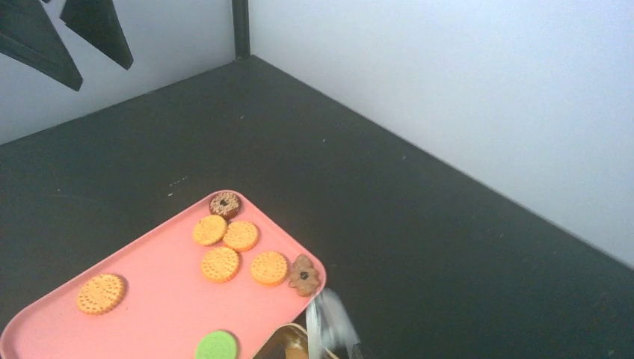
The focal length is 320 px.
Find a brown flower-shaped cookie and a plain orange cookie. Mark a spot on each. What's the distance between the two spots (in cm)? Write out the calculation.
Brown flower-shaped cookie: at (304, 282), depth: about 40.2 cm
Plain orange cookie: at (269, 265), depth: about 41.3 cm
Offset across the image: about 4.8 cm
Depth offset = 41.3 - 40.2 = 1.1 cm
Straight-line distance = sqrt(offset across the image^2 + depth offset^2) = sqrt(4.8^2 + 1.1^2) = 4.9 cm
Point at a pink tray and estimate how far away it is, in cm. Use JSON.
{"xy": [177, 307], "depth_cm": 37.4}
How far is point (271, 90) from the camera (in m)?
0.737
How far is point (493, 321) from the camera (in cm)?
40.6
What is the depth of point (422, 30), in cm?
54.3
